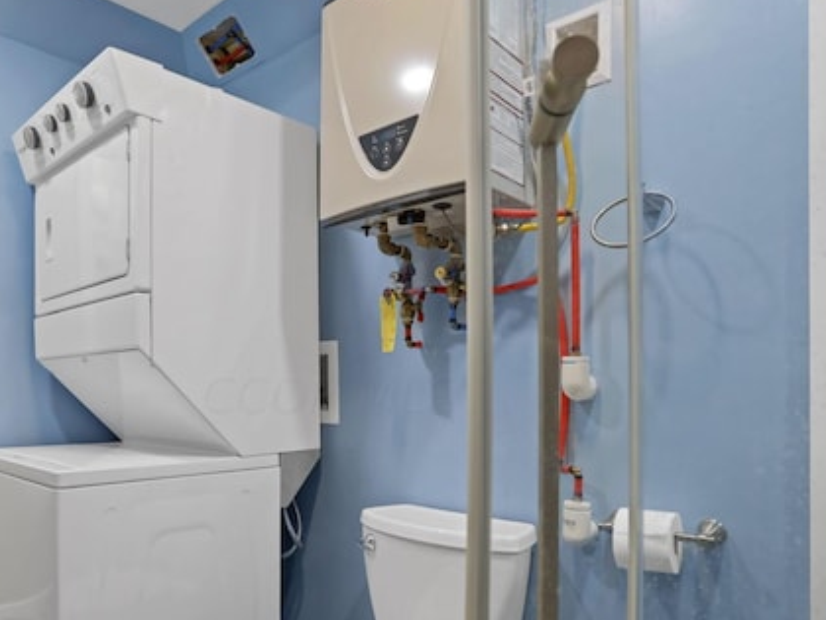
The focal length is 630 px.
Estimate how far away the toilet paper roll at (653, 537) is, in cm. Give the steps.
Edges: (611, 547), (681, 546)
Actual size ~ 13.2 cm
Apparent size = sqrt((681 - 611)**2 + (547 - 546)**2) = 70 px
Distance from the camera = focal length * actual size / apparent size = 630 * 13.2 / 70 = 118.8 cm
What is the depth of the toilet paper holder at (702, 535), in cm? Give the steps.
Edges: (598, 528), (725, 528)
Actual size ~ 24.2 cm
Apparent size = 725 - 598 = 127 px
Distance from the camera = focal length * actual size / apparent size = 630 * 24.2 / 127 = 120.0 cm
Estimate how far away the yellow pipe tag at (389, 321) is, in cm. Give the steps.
Edges: (388, 289), (389, 353)
Actual size ~ 18.0 cm
Apparent size = sqrt((389 - 388)**2 + (353 - 289)**2) = 64 px
Distance from the camera = focal length * actual size / apparent size = 630 * 18.0 / 64 = 177.2 cm
